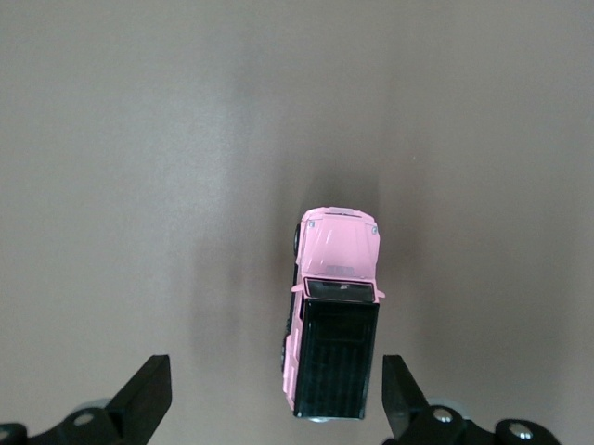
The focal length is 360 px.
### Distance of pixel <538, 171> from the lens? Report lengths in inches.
9.9 inches.

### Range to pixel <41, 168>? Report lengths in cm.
22.4 centimeters.

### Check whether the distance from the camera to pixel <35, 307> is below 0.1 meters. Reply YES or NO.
NO.

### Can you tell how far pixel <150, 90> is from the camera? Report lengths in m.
0.226 meters.

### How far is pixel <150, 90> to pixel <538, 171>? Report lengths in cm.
26.8 centimeters.

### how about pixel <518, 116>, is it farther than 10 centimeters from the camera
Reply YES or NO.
YES.

